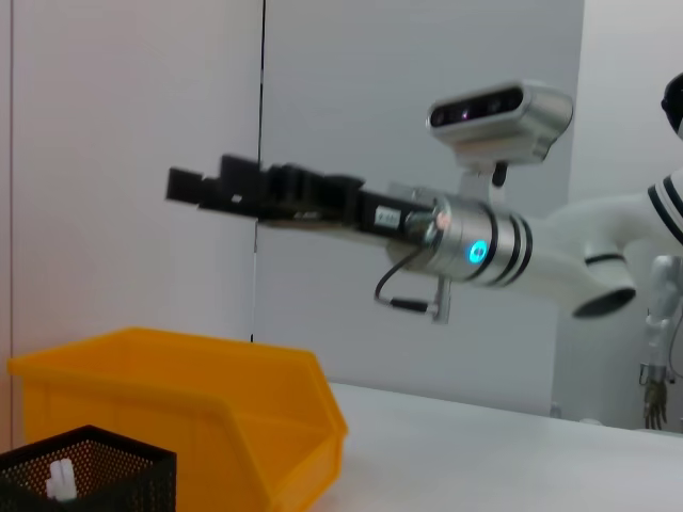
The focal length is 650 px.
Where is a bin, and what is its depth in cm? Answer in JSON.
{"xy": [183, 410], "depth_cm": 42.2}
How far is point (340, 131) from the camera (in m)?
0.853
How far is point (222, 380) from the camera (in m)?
0.556
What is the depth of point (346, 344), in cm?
87.0
